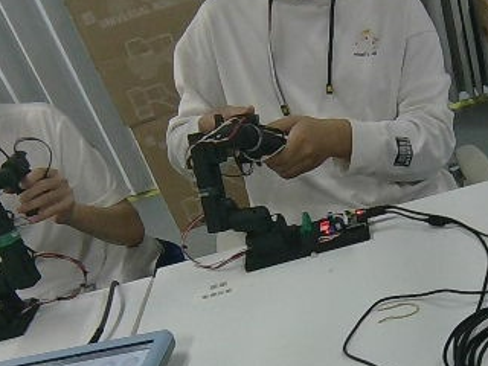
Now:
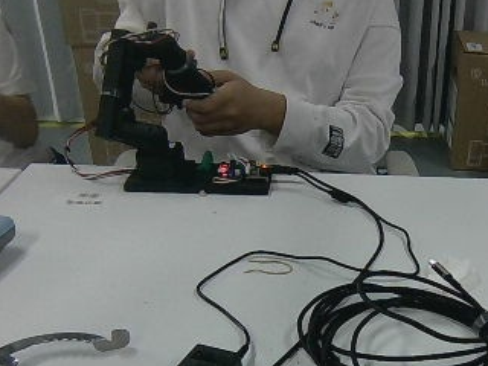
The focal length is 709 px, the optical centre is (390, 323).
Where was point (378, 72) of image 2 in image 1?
[427, 77]
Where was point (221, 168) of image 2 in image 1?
[323, 226]
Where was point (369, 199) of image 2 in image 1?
[463, 215]
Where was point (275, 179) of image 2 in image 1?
[371, 221]
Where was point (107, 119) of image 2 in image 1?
[214, 218]
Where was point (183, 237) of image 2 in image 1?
[313, 303]
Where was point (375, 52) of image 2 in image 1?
[421, 63]
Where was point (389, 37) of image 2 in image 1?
[429, 44]
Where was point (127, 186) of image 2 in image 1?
[248, 267]
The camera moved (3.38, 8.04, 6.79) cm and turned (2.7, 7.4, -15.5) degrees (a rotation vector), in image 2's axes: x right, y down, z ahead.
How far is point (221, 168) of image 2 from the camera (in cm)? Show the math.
Same point in image 1: (323, 226)
Lens distortion: small
Corrected for the turn = (323, 226) rotated by (-2.7, -7.4, 15.5) degrees = (255, 231)
Parallax in y = 231 - 168 = 63 px
Pixels from centre = 231 - 323 = -92 px
Depth = (focal length * move down - pixels from centre * move ahead) / parallax = (709 * 8.04 - (-92) * 6.79) / 63 = (5700.36 - (-624.68)) / 63 = 6325.04 / 63 = 100.4 cm
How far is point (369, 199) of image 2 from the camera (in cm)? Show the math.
Same point in image 1: (463, 215)
Lens distortion: small
Corrected for the turn = (463, 215) rotated by (-2.7, -7.4, 15.5) degrees = (393, 260)
Parallax in y = 260 - 199 = 61 px
Pixels from centre = 260 - 323 = -63 px
Depth = (focal length * move down - pixels from centre * move ahead) / parallax = (709 * 8.04 - (-63) * 6.79) / 61 = (5700.36 - (-427.77)) / 61 = 6128.13 / 61 = 100.5 cm
